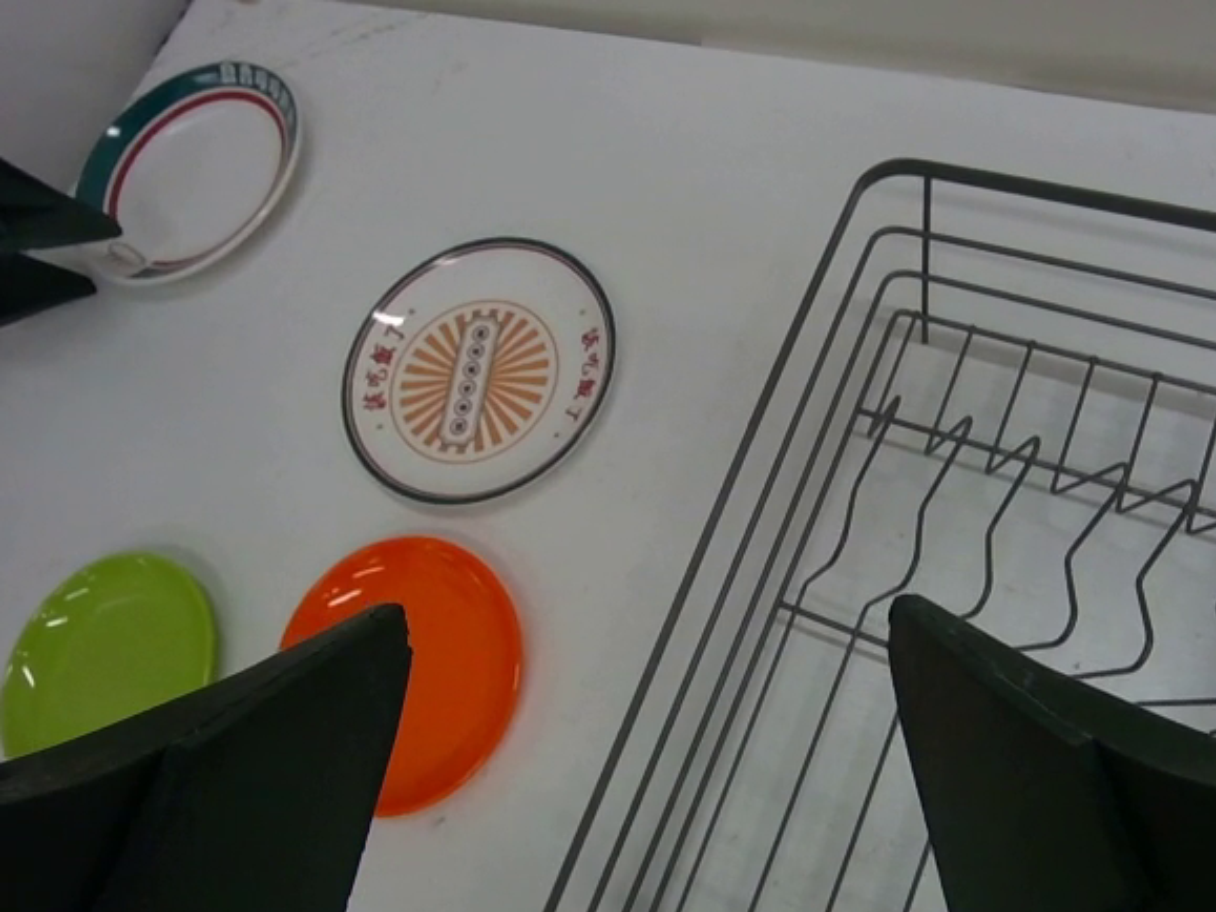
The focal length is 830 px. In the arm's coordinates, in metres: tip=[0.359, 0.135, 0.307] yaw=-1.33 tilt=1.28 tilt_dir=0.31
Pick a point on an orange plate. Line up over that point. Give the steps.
Orange plate: pixel (458, 608)
Spot straight below the gripper: (796, 766)
Gap right in the picture ~ -0.180 m
Gap up in the picture ~ 0.089 m
Picture right, in the arm's axes = (cos(yaw), sin(yaw)) = (cos(-1.33), sin(-1.33)) = (0.238, -0.971)
Picture up, in the arm's axes = (-sin(yaw), cos(yaw)) = (0.971, 0.238)
Move = gap right * picture right + gap up * picture up = -0.180 * (0.238, -0.971) + 0.089 * (0.971, 0.238) = (0.044, 0.196) m
Target = tip + move = (0.359, 0.135) + (0.044, 0.196) = (0.403, 0.331) m
Distance to move = sqrt(0.044**2 + 0.196**2) = 0.201 m
Already lined up (within 0.02 m)? 0.201 >= 0.02, so no
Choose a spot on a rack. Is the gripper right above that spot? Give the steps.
Rack: pixel (1046, 415)
Spot straight below the gripper: (796, 766)
Gap right in the picture ~ 0.140 m
Gap up in the picture ~ 0.168 m
Picture right, in the arm's axes = (cos(yaw), sin(yaw)) = (cos(-1.33), sin(-1.33)) = (0.238, -0.971)
Picture up, in the arm's axes = (-sin(yaw), cos(yaw)) = (0.971, 0.238)
Move = gap right * picture right + gap up * picture up = 0.140 * (0.238, -0.971) + 0.168 * (0.971, 0.238) = (0.196, -0.096) m
Target = tip + move = (0.359, 0.135) + (0.196, -0.096) = (0.555, 0.039) m
Distance to move = sqrt(0.196**2 + (-0.096)**2) = 0.218 m
Lined up (within 0.02 m)? 0.218 >= 0.02, so no
